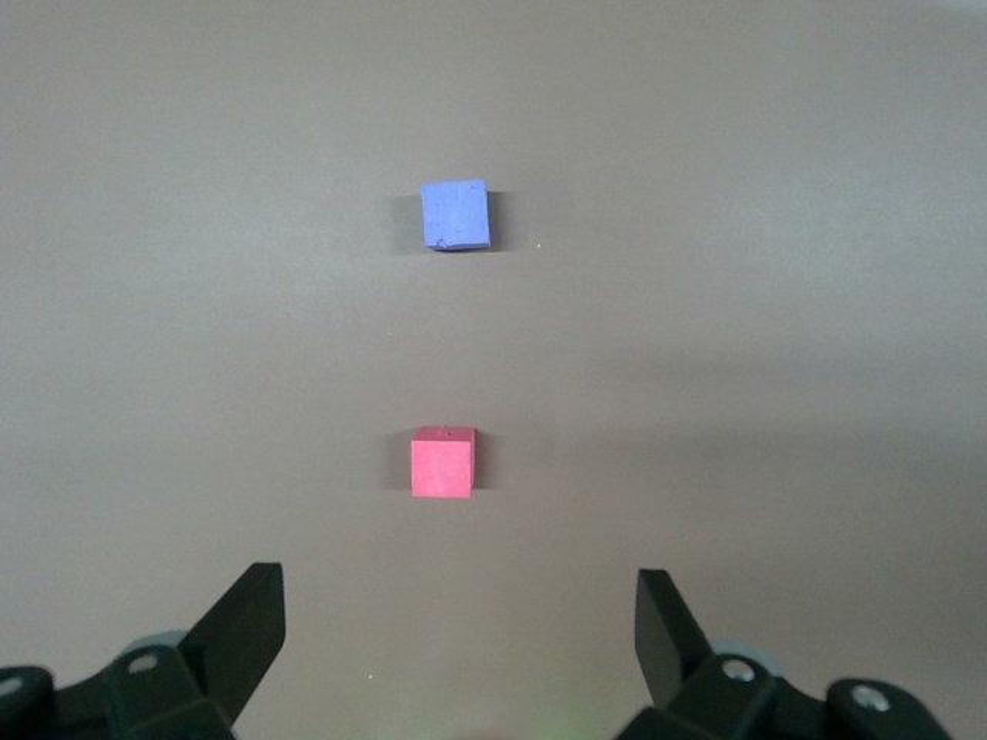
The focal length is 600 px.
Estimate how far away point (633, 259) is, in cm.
62.4
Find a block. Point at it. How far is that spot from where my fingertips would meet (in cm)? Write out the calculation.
Where the fingertips would meet: pixel (460, 602), depth ≈ 16.4 cm
Block: pixel (443, 450), depth ≈ 59.9 cm
Ahead = object depth − fingertip depth = 59.9 − 16.4 = 43.5 cm
Right of the fingertips ≈ -4.5 cm
Down from the fingertips ≈ 1.2 cm
Straight-line distance = √(ahead² + right² + down²) = √(43.5² + (-4.5)² + 1.2²) = 43.7 cm
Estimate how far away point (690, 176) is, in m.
0.611
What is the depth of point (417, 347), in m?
0.642
